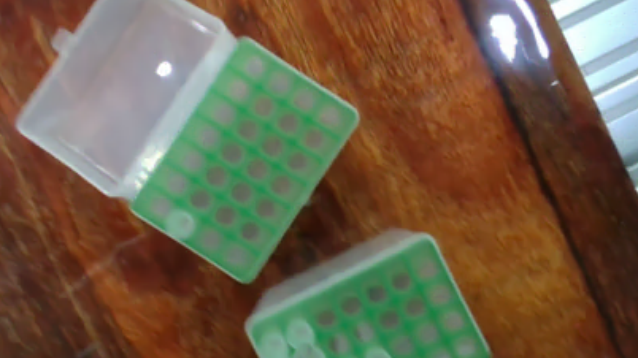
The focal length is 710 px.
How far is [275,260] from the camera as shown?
0.553m

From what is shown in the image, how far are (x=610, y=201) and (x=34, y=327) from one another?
0.455 metres

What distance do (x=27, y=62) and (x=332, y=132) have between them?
0.267 meters

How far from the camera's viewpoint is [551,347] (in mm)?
561

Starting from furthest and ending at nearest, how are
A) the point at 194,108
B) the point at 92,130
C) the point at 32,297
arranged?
1. the point at 32,297
2. the point at 92,130
3. the point at 194,108

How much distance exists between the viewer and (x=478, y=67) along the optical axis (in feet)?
1.831

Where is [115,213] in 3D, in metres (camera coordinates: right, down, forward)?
(-0.157, 0.026, 0.549)

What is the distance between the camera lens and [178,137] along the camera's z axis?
41.9cm

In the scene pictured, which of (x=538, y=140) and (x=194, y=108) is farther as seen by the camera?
(x=538, y=140)

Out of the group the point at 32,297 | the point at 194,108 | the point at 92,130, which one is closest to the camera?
the point at 194,108

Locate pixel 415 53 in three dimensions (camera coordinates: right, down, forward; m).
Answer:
(0.074, -0.097, 0.557)

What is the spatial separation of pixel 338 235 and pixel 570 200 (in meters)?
0.182

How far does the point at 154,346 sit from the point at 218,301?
0.196 ft

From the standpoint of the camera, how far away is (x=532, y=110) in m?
0.560

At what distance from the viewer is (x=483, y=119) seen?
55.8cm

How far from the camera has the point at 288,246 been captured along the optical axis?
554 millimetres

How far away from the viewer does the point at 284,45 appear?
21.78 inches

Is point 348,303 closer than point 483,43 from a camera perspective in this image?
Yes

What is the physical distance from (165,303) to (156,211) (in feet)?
0.511

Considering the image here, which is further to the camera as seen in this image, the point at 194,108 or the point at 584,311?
the point at 584,311

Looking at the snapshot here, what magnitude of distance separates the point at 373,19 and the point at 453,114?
95mm

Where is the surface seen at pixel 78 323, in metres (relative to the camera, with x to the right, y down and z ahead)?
(-0.185, 0.112, 0.548)

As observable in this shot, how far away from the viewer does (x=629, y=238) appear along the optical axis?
56.3 cm
